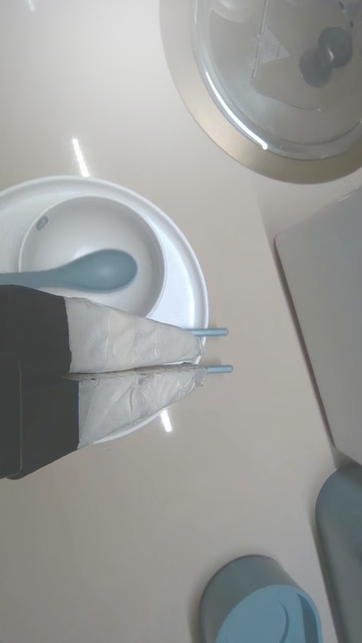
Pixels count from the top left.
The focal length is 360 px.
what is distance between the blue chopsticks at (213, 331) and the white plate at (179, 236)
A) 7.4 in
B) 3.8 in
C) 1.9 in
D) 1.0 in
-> B
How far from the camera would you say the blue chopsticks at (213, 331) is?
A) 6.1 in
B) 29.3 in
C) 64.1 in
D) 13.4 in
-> D
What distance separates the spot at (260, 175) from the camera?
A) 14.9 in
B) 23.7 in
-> A
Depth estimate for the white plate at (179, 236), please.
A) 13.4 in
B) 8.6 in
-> A
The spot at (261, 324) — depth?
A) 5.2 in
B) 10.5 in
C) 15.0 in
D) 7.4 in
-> C
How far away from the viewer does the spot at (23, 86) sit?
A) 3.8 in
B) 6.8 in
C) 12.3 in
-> C
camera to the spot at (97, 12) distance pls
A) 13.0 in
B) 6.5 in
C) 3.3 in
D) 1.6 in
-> A
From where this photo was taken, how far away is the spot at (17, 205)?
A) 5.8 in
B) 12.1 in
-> B
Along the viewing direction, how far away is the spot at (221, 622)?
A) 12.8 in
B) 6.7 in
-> A
